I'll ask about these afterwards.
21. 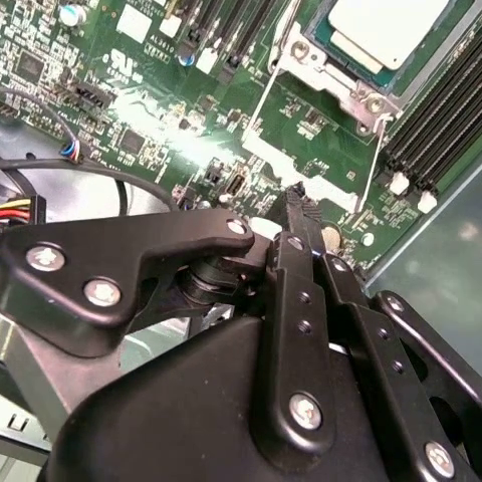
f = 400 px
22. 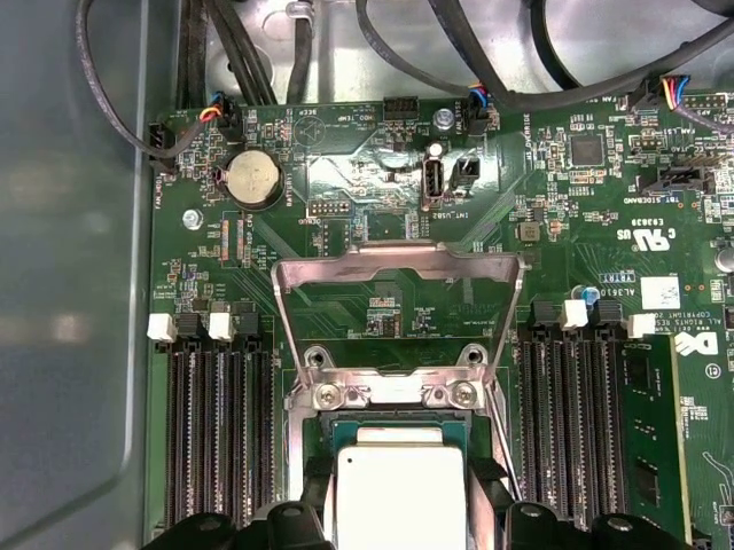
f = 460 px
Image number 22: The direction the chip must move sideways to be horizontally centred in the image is left.
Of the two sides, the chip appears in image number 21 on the left.
